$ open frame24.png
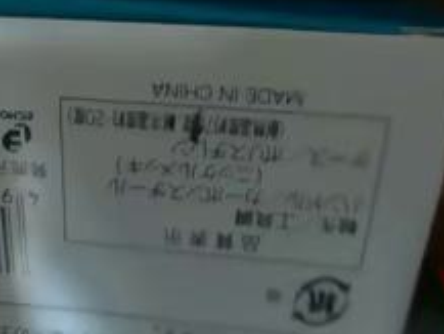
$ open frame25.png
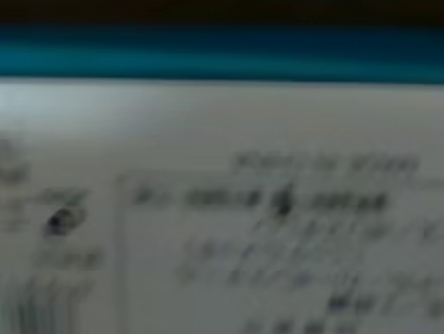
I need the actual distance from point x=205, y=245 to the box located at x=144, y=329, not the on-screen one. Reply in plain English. Point x=205, y=245 and the box located at x=144, y=329 sit about 1.1 cm from each other.
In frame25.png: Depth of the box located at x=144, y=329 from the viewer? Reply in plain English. The box located at x=144, y=329 has a depth from the camera of 6.3 cm.
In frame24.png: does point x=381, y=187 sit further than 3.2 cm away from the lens Yes.
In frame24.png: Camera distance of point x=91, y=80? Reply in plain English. The range from the camera to point x=91, y=80 is 6.6 cm.
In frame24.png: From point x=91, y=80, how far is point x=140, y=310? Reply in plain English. The real-world distance between point x=91, y=80 and point x=140, y=310 is approximately 2.7 cm.
